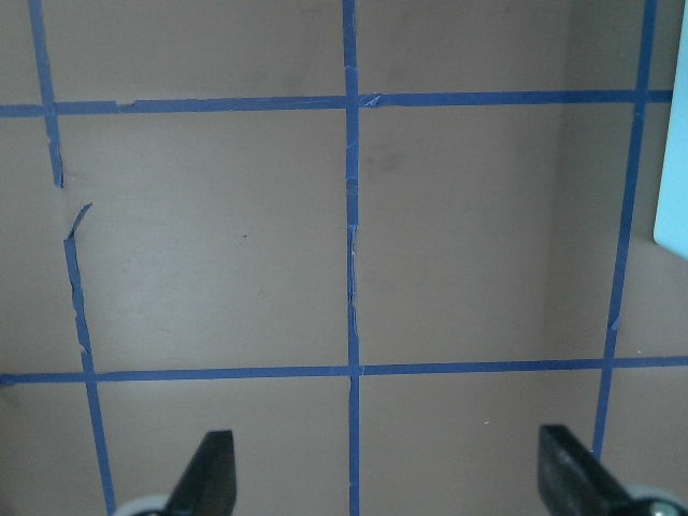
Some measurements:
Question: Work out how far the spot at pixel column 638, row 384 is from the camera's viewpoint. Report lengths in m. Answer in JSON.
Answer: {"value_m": 0.47}

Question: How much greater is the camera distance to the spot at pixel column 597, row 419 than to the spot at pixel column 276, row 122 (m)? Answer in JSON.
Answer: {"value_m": 0.08}

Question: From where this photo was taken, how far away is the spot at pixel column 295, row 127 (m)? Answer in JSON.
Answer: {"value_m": 0.41}

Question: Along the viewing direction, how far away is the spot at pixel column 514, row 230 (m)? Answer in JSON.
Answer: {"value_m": 0.43}

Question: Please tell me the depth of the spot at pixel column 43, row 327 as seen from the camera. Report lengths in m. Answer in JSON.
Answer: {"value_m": 0.45}

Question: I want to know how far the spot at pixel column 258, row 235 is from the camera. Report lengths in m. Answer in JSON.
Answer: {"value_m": 0.43}

